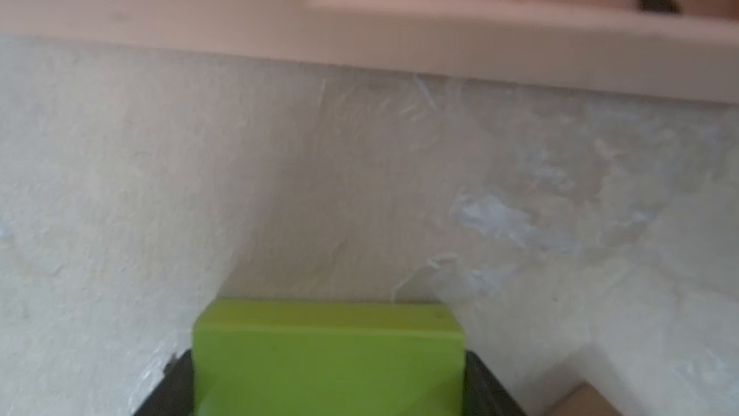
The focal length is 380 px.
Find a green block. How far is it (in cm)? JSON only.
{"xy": [319, 382], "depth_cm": 8.3}
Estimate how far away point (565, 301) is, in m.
0.097
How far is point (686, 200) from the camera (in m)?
0.095
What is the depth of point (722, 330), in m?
0.097
